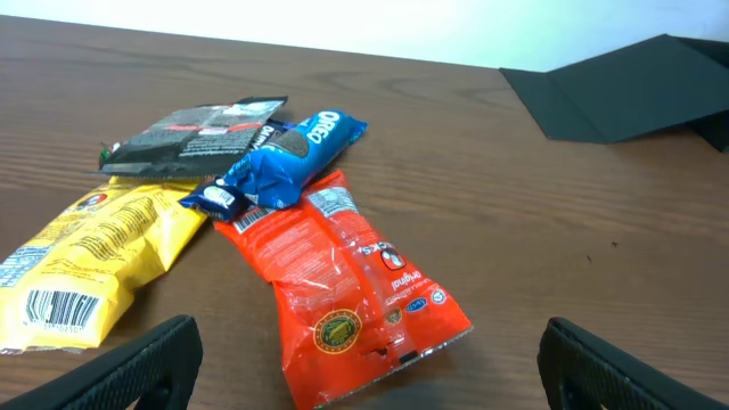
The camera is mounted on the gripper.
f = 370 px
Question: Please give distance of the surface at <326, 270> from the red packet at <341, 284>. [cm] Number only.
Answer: 1.3

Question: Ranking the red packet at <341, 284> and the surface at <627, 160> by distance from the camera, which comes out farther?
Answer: surface at <627, 160>

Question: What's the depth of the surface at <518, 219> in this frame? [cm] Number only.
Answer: 34.1

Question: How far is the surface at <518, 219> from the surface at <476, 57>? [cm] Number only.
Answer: 36.2

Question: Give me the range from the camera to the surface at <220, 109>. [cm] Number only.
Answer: 35.7

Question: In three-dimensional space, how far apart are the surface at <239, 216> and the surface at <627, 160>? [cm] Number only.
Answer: 44.3

